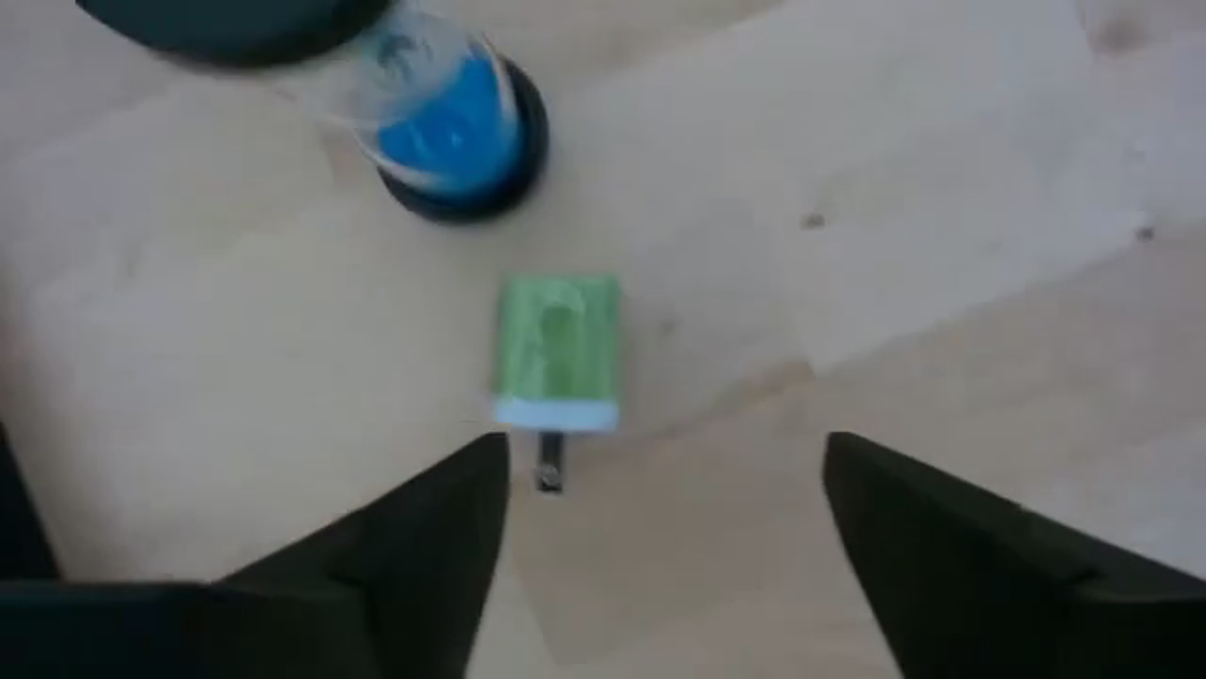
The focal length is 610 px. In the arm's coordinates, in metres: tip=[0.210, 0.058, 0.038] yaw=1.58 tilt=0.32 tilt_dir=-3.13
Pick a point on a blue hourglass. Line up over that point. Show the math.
Blue hourglass: pixel (453, 131)
Where the gripper would land: (649, 416)
Error right in the picture ≈ -0.044 m
Error up in the picture ≈ 0.066 m
Picture right, in the arm's axes = (cos(yaw), sin(yaw)) = (cos(1.58), sin(1.58)) = (-0.009, 1.000)
Picture up, in the arm's axes = (-sin(yaw), cos(yaw)) = (-1.000, -0.009)
Move = error right × picture right + error up × picture up = -0.044 × (-0.009, 1.000) + 0.066 × (-1.000, -0.009) = (-0.066, -0.045) m
Target = tip + move = (0.210, 0.058) + (-0.066, -0.045) = (0.144, 0.013) m
Length of the move = √((-0.066)² + (-0.045)²) = 0.080 m
Lined up before the move (within 0.02 m)? 0.080 ≥ 0.02, so no
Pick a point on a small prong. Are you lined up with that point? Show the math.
Small prong: pixel (551, 461)
Where the gripper would land: (649, 416)
Error right in the picture ≈ -0.025 m
Error up in the picture ≈ -0.011 m
Picture right, in the arm's axes = (cos(yaw), sin(yaw)) = (cos(1.58), sin(1.58)) = (-0.009, 1.000)
Picture up, in the arm's axes = (-sin(yaw), cos(yaw)) = (-1.000, -0.009)
Move = error right × picture right + error up × picture up = -0.025 × (-0.009, 1.000) + (-0.011) × (-1.000, -0.009) = (0.011, -0.025) m
Target = tip + move = (0.210, 0.058) + (0.011, -0.025) = (0.221, 0.033) m
Length of the move = √(0.011² + (-0.025)²) = 0.027 m
Lined up (within 0.02 m)? 0.027 ≥ 0.02, so no
